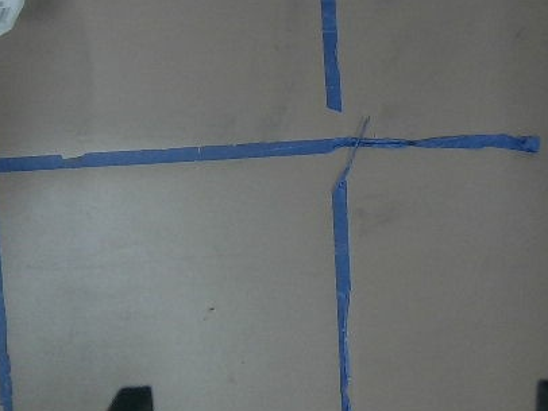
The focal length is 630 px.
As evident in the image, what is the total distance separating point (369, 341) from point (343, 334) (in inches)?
0.72

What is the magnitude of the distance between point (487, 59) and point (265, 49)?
0.148 meters

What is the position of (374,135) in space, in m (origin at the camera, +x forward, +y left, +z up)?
(0.417, -0.067, 0.047)

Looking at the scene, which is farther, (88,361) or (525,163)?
(88,361)

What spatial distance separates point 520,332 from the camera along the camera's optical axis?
427 millimetres

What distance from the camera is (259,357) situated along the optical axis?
441 millimetres

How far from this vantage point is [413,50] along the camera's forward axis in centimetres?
40.8

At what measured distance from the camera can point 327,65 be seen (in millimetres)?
413

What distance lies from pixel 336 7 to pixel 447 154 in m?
0.123

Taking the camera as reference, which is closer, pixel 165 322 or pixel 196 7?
pixel 196 7

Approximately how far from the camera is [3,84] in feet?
1.404

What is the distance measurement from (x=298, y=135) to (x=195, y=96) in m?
0.075

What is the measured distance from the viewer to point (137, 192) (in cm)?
43.2

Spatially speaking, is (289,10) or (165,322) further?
(165,322)

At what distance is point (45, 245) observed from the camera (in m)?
0.440

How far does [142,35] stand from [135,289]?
17.3cm

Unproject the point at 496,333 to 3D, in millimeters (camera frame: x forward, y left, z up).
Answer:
(429, -152, -87)

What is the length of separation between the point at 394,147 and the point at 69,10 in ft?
0.778

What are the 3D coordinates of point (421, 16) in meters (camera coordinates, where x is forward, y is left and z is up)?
(0.405, -0.098, 0.125)

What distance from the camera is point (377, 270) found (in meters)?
0.428

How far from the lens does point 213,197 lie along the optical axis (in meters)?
0.429
